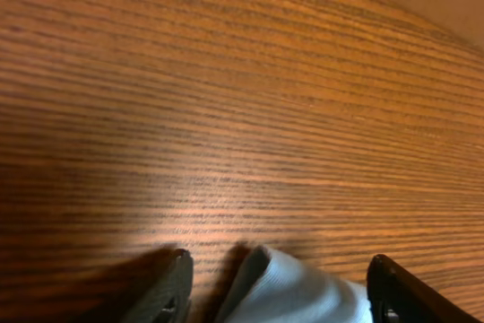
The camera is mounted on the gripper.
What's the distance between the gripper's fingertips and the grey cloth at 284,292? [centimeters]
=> 1.9 cm
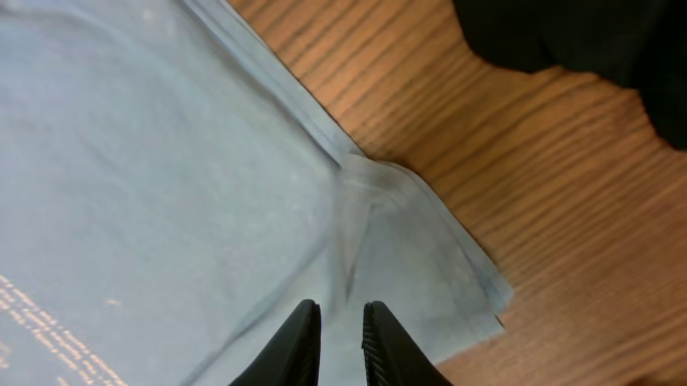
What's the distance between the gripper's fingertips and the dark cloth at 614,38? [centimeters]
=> 17.7 cm
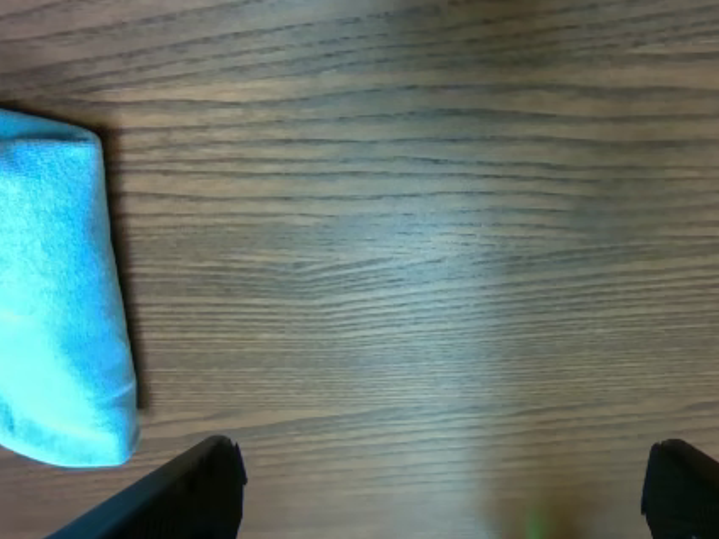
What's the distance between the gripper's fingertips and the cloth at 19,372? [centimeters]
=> 20.4 cm
